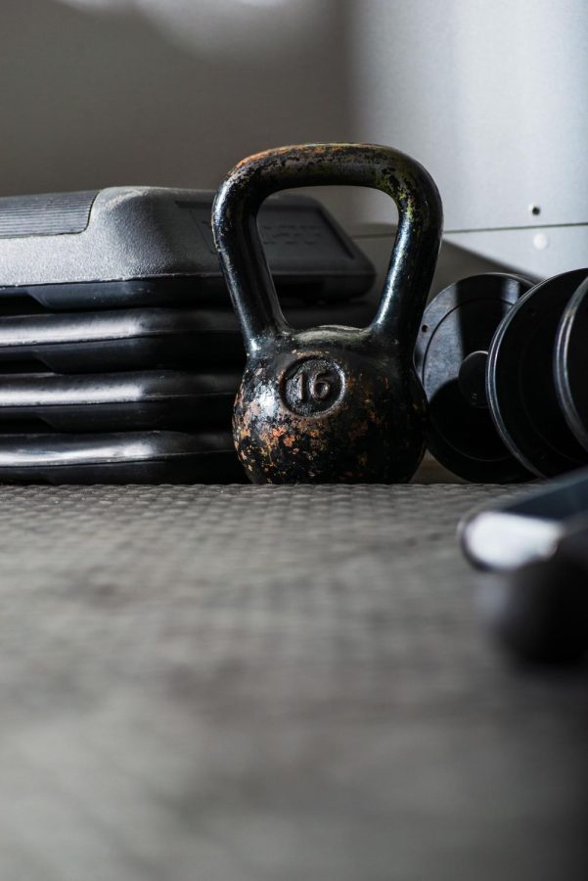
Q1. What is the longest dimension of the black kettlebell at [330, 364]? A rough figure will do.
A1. roughly 0.3 meters

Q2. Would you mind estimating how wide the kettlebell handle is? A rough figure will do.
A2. roughly 0.2 meters

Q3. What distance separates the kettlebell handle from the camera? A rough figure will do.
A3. roughly 1.3 meters

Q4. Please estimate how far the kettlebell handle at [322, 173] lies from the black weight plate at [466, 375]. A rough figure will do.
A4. roughly 0.2 meters

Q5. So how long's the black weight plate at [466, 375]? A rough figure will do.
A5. roughly 0.2 meters

